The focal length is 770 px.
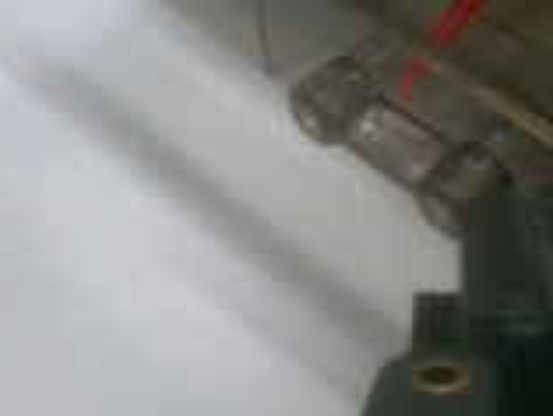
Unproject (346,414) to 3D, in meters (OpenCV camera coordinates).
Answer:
(0.013, 0.038, 0.143)

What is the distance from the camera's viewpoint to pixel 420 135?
10.6 centimetres

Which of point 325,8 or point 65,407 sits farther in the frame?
point 65,407

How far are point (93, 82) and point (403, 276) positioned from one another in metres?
0.093

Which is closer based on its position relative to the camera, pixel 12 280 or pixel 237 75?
pixel 12 280

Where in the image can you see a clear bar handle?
(396,135)

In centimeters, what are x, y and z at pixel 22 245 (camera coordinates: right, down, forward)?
(-5.1, 0.8, 17.5)

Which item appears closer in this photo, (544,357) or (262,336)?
(544,357)

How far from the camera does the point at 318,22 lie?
0.378 feet

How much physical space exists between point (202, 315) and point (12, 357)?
35 mm

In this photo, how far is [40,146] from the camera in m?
0.190

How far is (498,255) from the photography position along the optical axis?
0.272ft

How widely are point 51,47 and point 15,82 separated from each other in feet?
0.044

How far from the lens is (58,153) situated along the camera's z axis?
0.188 meters

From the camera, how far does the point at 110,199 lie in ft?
0.587

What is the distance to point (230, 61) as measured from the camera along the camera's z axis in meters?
0.200

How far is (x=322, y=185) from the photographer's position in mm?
174

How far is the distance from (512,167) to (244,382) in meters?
0.075
